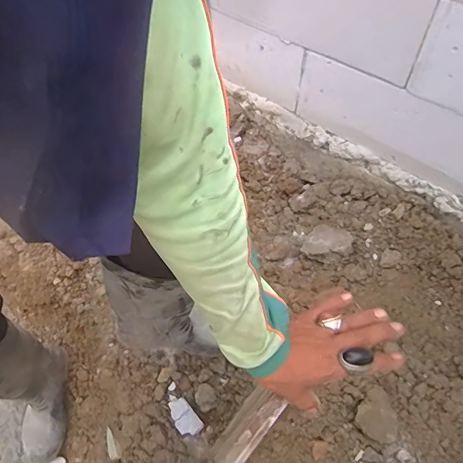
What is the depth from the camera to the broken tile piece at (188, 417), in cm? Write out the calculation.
Opposite edges: (170, 395), (198, 433)
Actual span parallel to the image plane ≈ 9.7 cm
Apparent span = sqrt((198 - 170)^2 + (433 - 395)^2) = 47 px
Focal length ≈ 420 px
Distance = focal length * actual span / apparent span = 420 * 9.7 / 47 = 86.7 cm
